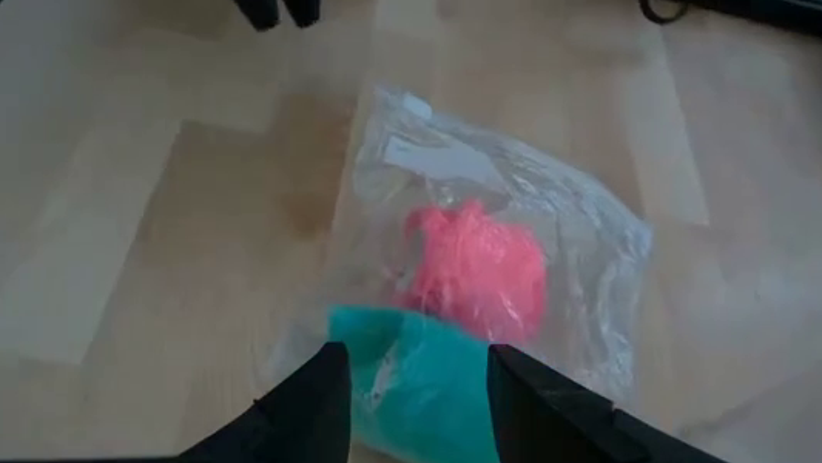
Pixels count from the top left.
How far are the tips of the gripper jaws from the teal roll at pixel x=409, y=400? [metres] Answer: approximately 0.05 metres
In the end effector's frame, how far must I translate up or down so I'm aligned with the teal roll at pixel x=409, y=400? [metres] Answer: down 0.04 metres
